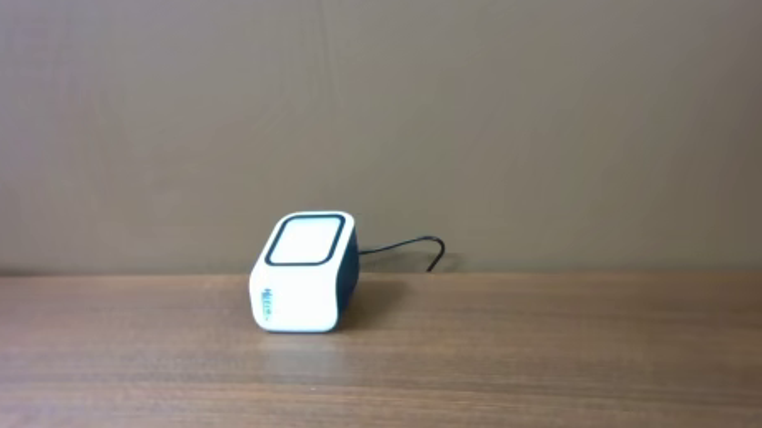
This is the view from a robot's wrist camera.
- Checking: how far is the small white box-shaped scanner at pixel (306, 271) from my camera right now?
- 51.4 centimetres.
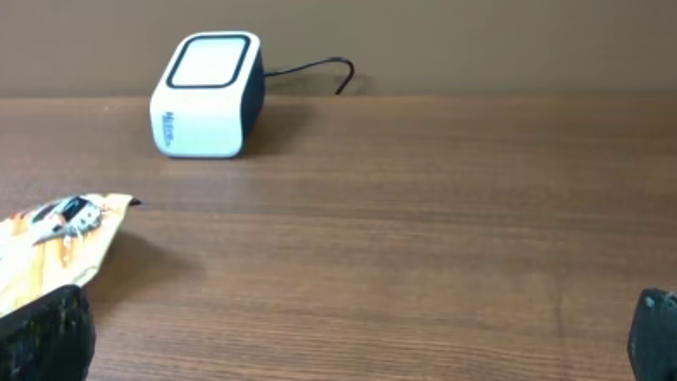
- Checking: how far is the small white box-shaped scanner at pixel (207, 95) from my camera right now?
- 51.3 centimetres.
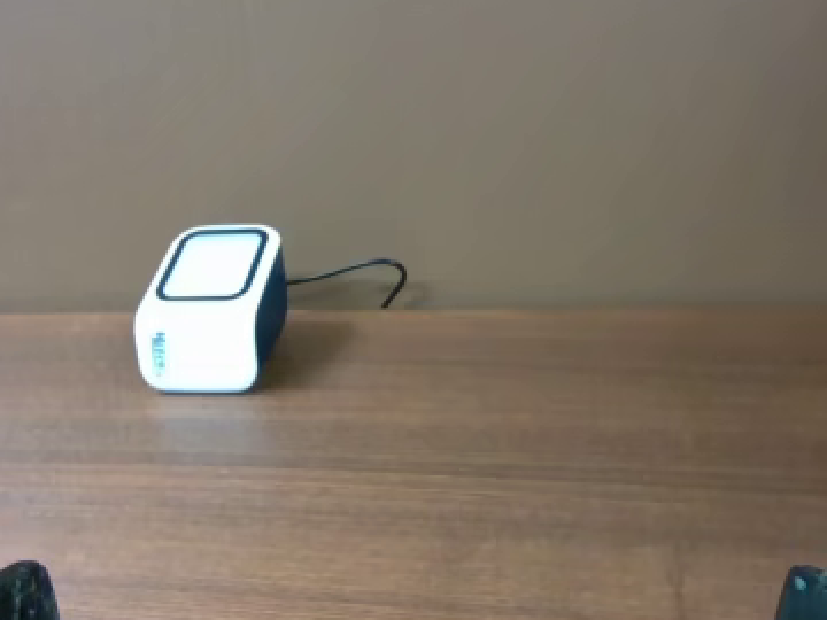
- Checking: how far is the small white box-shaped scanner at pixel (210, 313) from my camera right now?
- 51.2 centimetres.
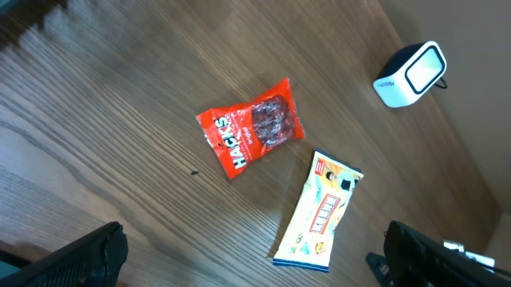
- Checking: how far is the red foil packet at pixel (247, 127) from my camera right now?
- 40.9 centimetres.
